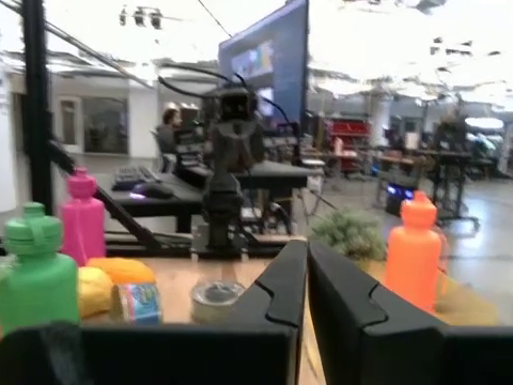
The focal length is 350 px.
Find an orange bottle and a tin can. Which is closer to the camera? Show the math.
Orange bottle: pixel (414, 255), depth ≈ 50.7 cm
Tin can: pixel (136, 305), depth ≈ 40.4 cm
Comparison: 40.4 < 50.7
Answer: tin can
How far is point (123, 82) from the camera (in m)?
5.037
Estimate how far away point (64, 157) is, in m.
0.701
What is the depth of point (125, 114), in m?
5.000
